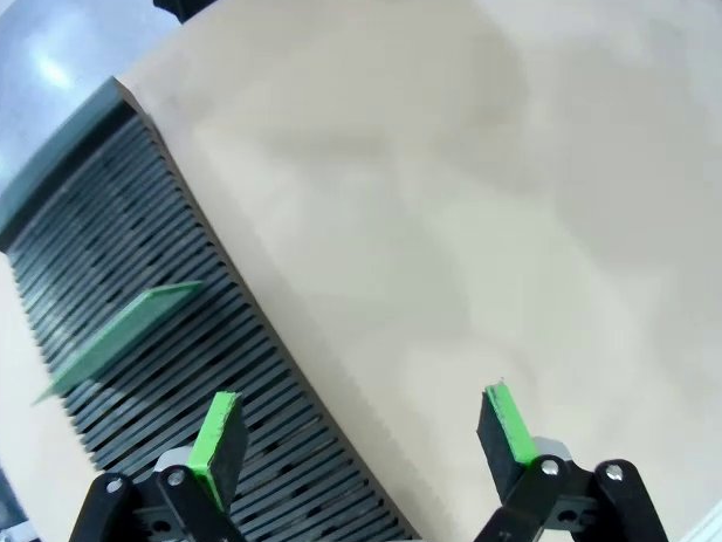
Need depth of point [103, 138] from the camera. Answer: approximately 10.9 inches
Determine whether the black ribbed rack located at [225, 381] is positioned at a distance of less than 7 inches from the camera. Answer yes or no. Answer: no
Length of the straight line joining point [645, 271] and the black ribbed rack located at [225, 381]? Answer: approximately 11.3 inches
Depth reading at point [518, 340]? Answer: approximately 9.9 inches
How far away from the viewer does point [36, 388] sit? Answer: approximately 10.9 inches
